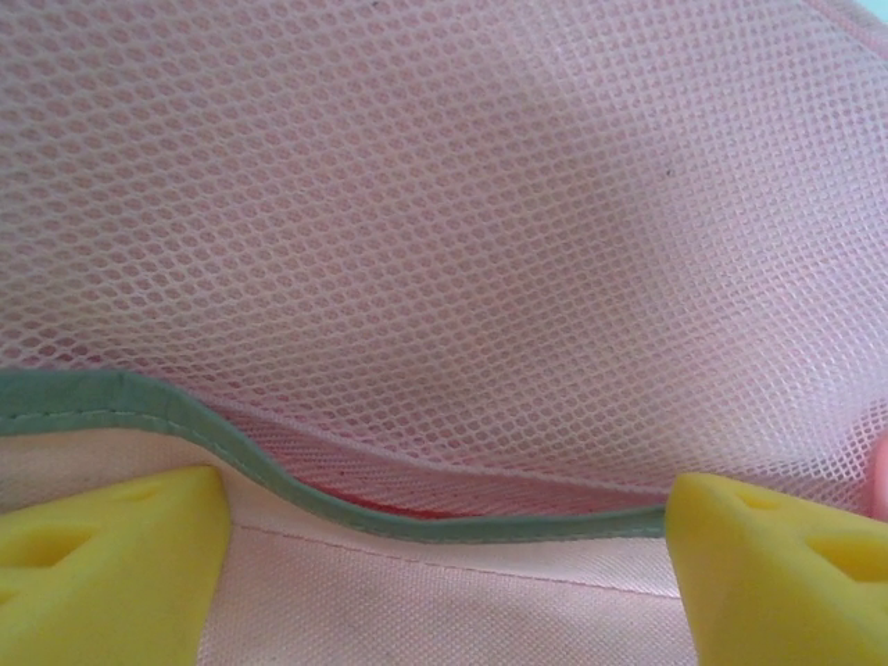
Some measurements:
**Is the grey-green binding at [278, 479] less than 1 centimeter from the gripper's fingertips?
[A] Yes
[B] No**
[B] No

